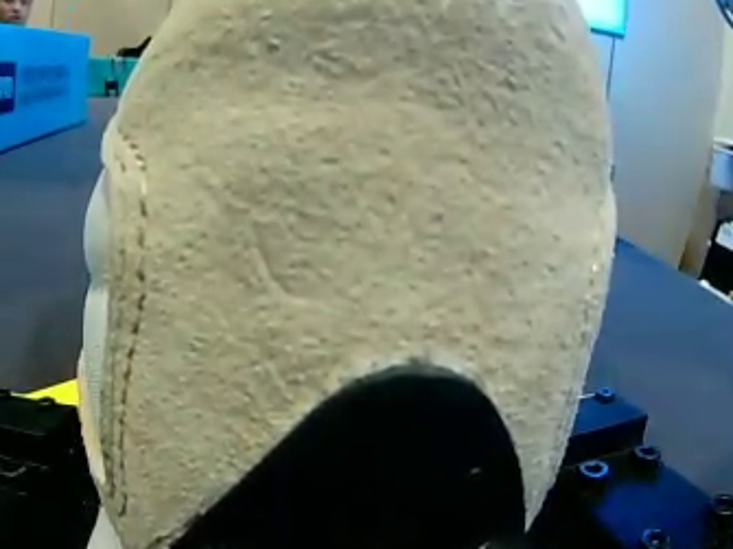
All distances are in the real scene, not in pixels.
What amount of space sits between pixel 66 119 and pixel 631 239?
8.864 feet

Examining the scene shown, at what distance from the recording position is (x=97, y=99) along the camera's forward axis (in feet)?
2.913

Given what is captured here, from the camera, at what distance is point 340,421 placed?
0.152 feet

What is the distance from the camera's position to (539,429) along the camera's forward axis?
55 mm

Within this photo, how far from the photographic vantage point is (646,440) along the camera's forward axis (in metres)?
0.146

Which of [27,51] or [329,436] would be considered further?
[27,51]

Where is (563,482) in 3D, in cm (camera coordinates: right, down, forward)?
(3.4, 3.7, 6.9)

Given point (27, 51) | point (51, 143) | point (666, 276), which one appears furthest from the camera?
point (51, 143)

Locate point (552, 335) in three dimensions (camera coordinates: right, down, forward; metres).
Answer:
(0.023, 0.008, 0.054)

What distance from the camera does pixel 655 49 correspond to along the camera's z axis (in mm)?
1963

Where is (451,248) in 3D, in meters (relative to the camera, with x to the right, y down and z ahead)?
(0.009, -0.003, 0.049)

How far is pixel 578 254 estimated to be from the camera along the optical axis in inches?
2.11

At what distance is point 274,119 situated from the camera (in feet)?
0.147

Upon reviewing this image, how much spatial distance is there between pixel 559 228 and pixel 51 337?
174mm

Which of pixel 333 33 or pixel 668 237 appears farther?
pixel 668 237

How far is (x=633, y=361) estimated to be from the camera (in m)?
0.200

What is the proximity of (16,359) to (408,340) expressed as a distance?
152 mm

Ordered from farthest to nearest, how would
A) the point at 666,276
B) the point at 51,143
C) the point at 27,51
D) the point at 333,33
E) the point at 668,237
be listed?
the point at 668,237, the point at 51,143, the point at 27,51, the point at 666,276, the point at 333,33

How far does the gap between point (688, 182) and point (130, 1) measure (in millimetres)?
3394

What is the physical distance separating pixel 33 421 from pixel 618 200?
269.5cm

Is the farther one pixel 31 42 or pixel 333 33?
pixel 31 42

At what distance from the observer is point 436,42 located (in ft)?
0.148
